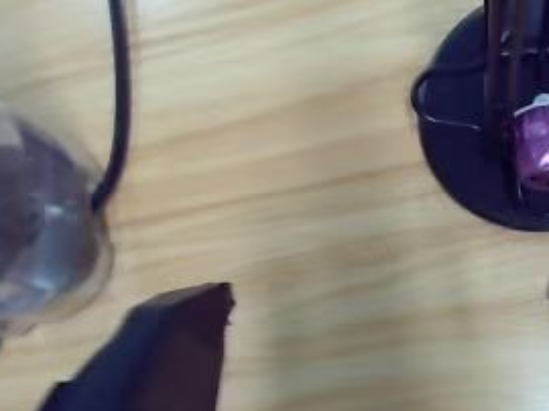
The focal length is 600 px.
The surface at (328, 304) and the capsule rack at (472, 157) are 0.094m apart.
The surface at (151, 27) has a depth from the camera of 0.350m.
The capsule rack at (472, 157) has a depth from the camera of 0.268m.
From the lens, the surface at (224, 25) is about 0.336m away.
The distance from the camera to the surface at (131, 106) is 0.342m.
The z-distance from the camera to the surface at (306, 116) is 0.309m.
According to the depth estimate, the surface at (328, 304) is 0.279m from the camera.
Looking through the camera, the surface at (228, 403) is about 0.283m away.
